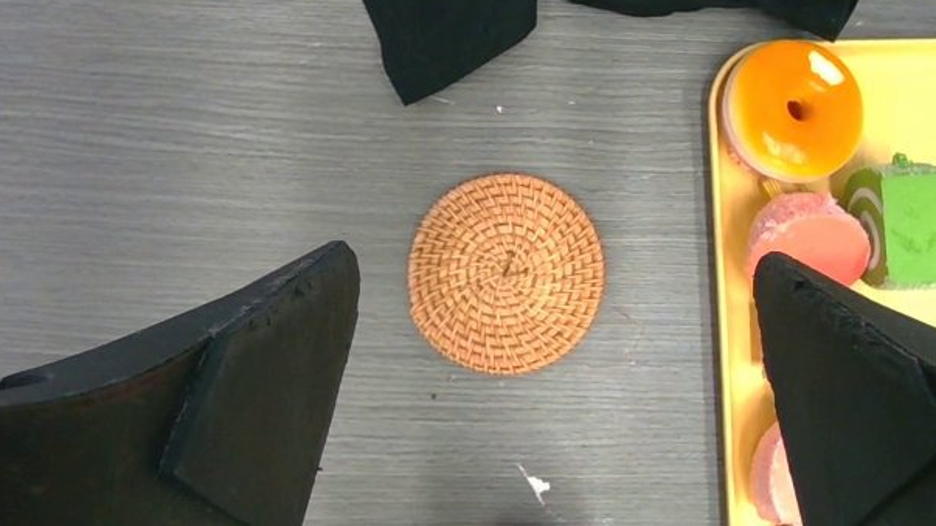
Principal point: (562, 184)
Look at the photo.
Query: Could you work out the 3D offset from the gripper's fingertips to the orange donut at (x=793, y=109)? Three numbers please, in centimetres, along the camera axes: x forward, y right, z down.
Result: 17.7, 11.5, -5.4
